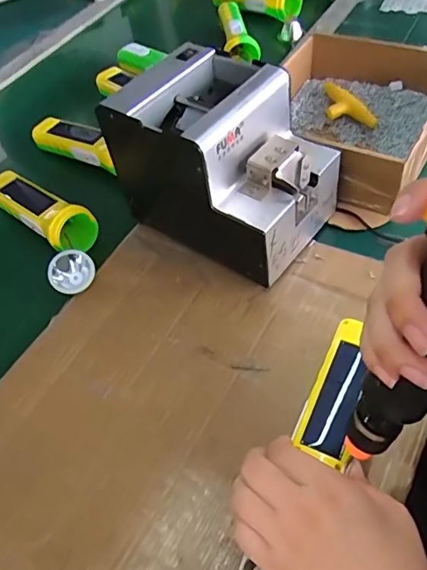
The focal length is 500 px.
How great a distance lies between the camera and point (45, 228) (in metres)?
0.531

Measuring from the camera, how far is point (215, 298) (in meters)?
0.475

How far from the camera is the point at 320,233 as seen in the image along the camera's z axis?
50.7 centimetres

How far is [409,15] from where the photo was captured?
739 mm

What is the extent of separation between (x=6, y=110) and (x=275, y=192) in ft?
2.319

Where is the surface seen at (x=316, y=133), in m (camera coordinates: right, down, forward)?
(0.123, -0.181, 0.599)

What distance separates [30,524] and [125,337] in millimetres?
164

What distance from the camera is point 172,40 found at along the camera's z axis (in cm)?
112.3

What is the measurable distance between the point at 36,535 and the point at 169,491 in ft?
0.321

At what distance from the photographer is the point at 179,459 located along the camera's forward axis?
383 millimetres

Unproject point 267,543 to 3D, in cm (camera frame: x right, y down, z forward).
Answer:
(3.1, 14.8, 28.6)

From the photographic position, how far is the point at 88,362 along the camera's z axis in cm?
44.3

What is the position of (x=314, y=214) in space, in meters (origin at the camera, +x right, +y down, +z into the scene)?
(0.097, -0.067, 0.479)

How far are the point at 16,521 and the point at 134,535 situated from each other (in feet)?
0.289

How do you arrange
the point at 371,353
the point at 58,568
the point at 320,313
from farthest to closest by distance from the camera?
the point at 320,313 > the point at 58,568 > the point at 371,353

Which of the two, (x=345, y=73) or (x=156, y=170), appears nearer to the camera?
(x=156, y=170)

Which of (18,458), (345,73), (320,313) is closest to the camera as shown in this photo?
(18,458)

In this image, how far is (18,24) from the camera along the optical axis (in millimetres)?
986

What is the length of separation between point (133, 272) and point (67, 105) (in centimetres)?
62.9

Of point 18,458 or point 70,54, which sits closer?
point 18,458

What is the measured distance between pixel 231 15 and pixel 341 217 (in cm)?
42.7

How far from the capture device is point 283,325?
44.6cm

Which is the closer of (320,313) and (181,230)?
(320,313)
